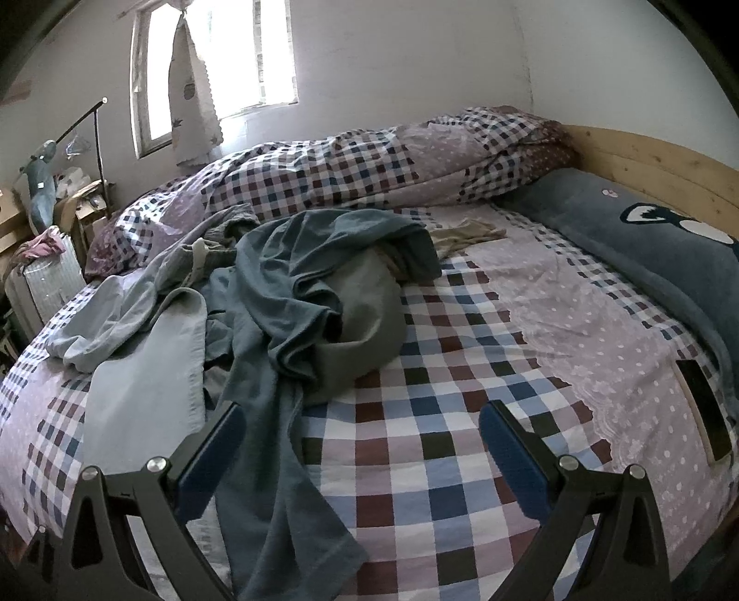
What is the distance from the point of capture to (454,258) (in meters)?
0.50

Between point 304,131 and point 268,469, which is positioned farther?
point 304,131

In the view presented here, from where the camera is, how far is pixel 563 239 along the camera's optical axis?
23.69 inches

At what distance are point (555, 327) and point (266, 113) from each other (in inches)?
54.58

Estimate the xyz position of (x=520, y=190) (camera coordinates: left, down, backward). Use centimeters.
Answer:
(-52.9, -44.7, -78.8)

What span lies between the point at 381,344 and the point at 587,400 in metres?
0.22

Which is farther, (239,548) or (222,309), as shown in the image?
(222,309)

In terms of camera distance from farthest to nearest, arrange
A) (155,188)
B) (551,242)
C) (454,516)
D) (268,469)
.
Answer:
(155,188)
(551,242)
(268,469)
(454,516)

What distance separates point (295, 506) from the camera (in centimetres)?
14.2

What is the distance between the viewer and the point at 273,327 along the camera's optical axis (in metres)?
0.28

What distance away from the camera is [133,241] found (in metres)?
0.69

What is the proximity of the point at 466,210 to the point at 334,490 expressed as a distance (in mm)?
850

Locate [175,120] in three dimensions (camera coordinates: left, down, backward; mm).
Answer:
(888, -944, -854)

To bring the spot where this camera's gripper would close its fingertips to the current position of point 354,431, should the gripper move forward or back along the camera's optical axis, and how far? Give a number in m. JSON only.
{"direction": "forward", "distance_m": 0.089}

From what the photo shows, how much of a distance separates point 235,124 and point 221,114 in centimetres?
10.9

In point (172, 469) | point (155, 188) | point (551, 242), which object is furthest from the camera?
point (155, 188)

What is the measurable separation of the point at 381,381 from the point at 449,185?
28.05 inches

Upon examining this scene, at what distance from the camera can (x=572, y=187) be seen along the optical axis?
621mm

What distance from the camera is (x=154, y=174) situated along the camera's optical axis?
41.92 inches

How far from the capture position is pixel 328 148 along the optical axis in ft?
2.46

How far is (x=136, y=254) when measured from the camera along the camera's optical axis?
28.87 inches

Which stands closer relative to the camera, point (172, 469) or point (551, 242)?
point (172, 469)

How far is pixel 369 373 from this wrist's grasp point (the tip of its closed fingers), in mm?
162

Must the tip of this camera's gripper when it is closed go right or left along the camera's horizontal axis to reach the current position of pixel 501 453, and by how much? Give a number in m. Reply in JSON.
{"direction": "right", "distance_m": 0.049}

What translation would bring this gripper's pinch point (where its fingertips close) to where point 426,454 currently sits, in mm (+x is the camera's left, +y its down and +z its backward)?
(-45, 63, -65)

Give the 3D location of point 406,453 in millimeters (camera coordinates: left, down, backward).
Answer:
(-31, 99, -196)

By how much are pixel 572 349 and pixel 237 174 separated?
2.983ft
